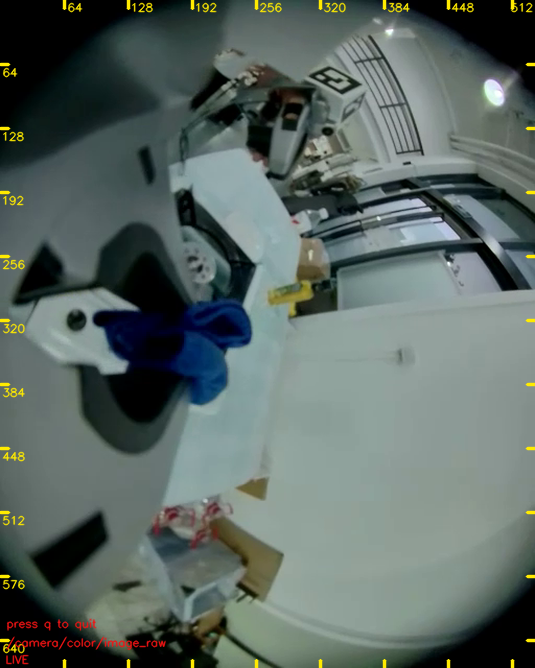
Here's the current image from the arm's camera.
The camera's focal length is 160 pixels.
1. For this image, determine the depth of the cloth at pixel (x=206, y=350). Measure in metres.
Around 0.091 m.
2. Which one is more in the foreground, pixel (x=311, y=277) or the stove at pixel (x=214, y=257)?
The stove at pixel (x=214, y=257).
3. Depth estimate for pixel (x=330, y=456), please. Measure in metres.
That's 0.708 m.
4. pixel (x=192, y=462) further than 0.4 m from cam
no
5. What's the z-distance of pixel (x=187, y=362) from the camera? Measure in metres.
Maybe 0.084 m.
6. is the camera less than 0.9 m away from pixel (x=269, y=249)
yes
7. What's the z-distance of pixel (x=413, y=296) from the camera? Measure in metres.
Estimated at 1.121 m.
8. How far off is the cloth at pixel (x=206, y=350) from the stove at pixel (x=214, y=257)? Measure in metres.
Straight line: 0.213 m.
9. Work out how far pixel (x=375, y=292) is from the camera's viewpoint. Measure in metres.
Somewhere near 1.378 m.
